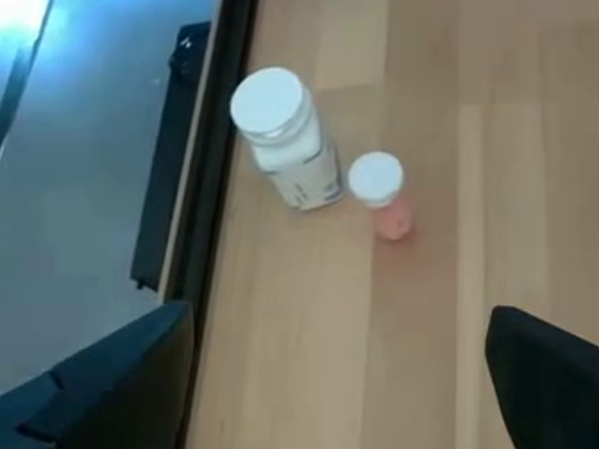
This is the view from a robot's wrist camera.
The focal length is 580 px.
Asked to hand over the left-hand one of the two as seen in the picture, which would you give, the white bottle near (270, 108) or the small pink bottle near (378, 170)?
the white bottle
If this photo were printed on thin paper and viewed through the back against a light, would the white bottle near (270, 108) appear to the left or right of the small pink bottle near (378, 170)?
right
